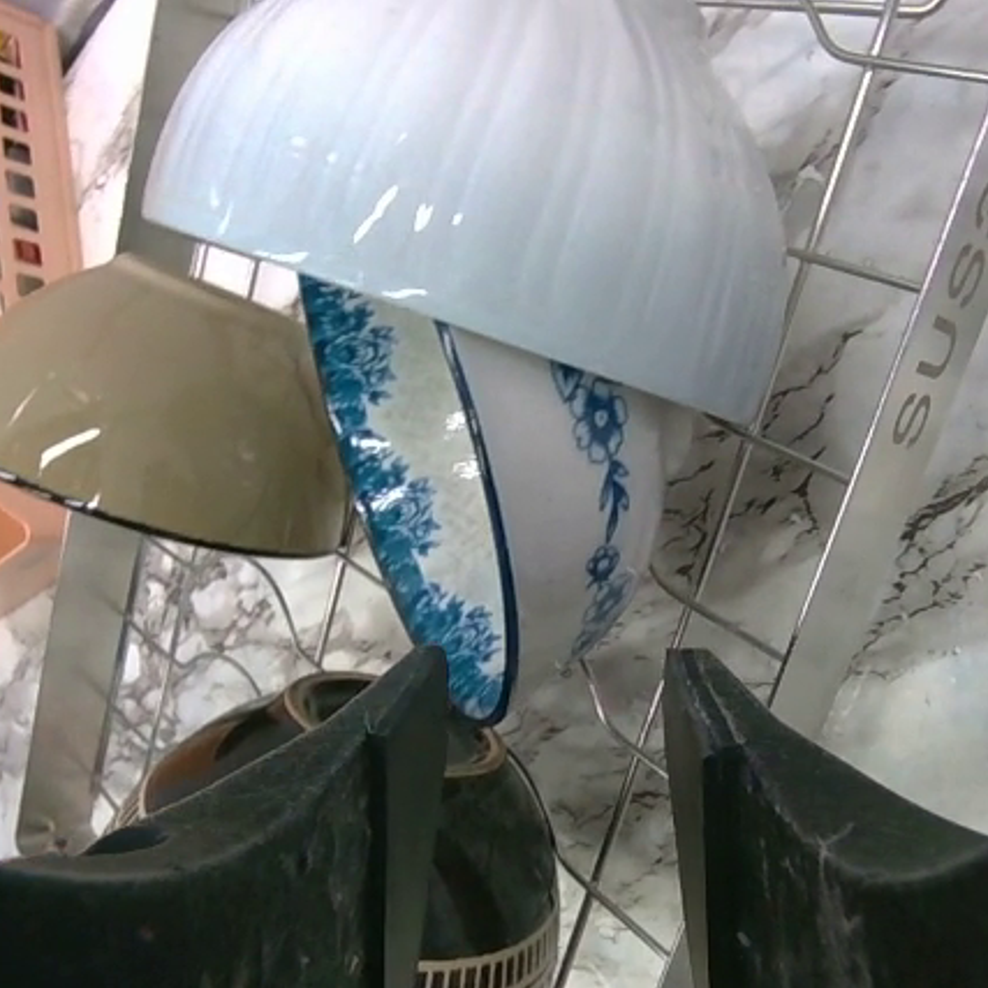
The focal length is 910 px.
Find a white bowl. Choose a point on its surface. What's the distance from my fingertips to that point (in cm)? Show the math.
Where the fingertips would meet: pixel (557, 664), depth ≈ 14.9 cm
White bowl: pixel (526, 167), depth ≈ 12.0 cm
Ahead = object depth - fingertip depth = 12.0 - 14.9 = -2.9 cm
Right of the fingertips ≈ -0.3 cm
Down from the fingertips ≈ -6.9 cm
Distance = √(ahead² + right² + down²) = √((-2.9)² + (-0.3)² + (-6.9)²) = 7.5 cm
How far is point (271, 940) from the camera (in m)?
0.06
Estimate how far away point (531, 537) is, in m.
0.13
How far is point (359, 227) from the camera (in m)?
0.12
